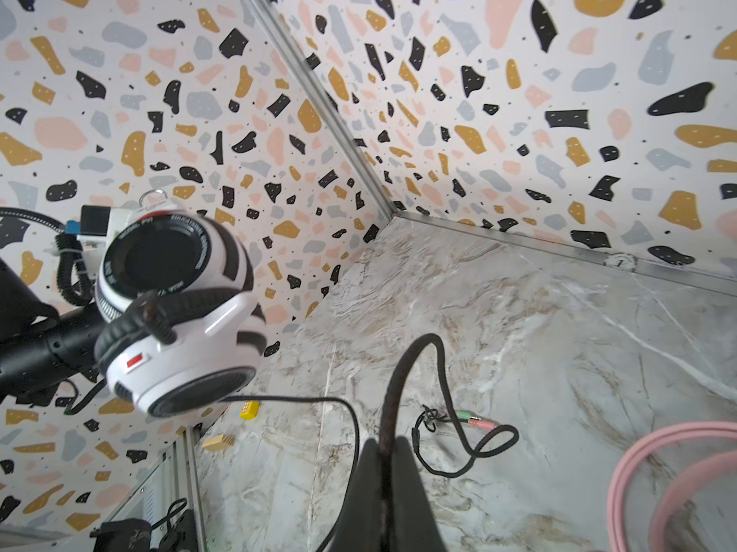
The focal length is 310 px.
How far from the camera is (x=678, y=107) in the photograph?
0.290m

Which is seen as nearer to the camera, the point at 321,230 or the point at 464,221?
the point at 464,221

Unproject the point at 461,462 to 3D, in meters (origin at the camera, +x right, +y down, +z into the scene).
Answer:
(0.118, 0.221, 0.392)

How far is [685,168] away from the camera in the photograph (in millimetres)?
321

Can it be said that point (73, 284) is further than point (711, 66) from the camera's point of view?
Yes

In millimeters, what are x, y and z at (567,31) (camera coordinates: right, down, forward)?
(208, -239, 314)

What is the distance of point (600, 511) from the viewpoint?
0.968 ft

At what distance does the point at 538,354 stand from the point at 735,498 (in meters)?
0.200

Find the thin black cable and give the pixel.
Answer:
(402,368)

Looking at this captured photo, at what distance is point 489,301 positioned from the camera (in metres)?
0.514

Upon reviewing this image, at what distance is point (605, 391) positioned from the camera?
35.0 cm

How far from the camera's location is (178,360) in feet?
0.643

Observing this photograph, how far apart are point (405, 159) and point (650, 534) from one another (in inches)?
25.52

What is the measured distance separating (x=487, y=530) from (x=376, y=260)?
542 millimetres

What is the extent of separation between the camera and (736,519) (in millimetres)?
245

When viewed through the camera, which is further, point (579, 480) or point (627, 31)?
point (579, 480)

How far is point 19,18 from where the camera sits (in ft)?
1.692

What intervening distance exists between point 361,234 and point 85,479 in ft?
2.630
